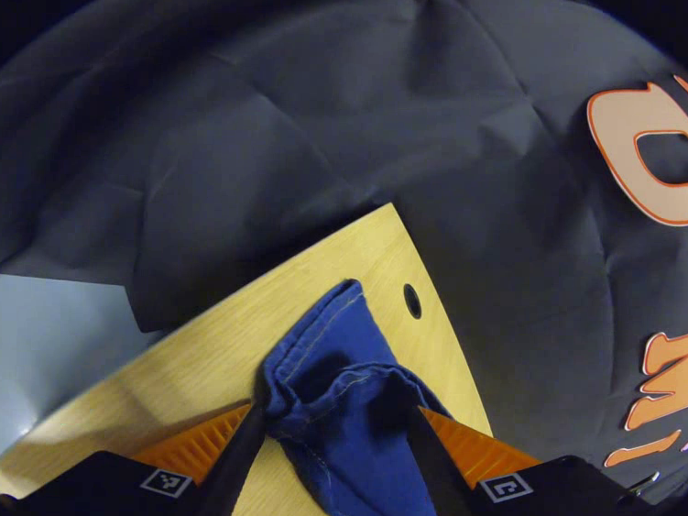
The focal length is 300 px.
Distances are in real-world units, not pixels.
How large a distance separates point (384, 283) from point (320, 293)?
0.470ft

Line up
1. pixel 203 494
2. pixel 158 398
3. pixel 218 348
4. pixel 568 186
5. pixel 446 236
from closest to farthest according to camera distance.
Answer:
pixel 203 494 < pixel 158 398 < pixel 218 348 < pixel 568 186 < pixel 446 236

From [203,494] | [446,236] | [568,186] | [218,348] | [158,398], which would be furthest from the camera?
[446,236]

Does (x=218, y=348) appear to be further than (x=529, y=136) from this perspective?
No

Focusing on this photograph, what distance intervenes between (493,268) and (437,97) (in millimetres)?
348

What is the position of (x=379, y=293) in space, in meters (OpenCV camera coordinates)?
(0.045, 0.050, 0.361)

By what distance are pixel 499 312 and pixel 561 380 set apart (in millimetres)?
259

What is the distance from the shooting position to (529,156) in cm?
38.6

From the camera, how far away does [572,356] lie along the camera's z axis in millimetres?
442

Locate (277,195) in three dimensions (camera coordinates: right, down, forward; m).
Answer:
(-0.119, -0.129, 0.509)

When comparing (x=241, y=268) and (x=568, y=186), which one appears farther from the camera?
(x=241, y=268)

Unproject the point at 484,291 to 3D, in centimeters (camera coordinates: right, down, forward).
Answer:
(26.6, 6.7, 50.8)

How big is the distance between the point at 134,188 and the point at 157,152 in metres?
0.094

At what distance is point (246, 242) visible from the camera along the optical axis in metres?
0.560

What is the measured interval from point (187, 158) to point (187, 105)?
108 mm

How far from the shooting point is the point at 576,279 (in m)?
0.404

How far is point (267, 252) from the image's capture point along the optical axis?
58.3 centimetres

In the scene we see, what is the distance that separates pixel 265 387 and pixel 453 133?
0.474m

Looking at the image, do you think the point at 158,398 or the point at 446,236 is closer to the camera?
the point at 158,398

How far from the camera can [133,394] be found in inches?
3.93

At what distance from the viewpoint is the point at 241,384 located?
0.155 m

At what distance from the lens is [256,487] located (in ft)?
0.379

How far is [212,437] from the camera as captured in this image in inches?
3.78
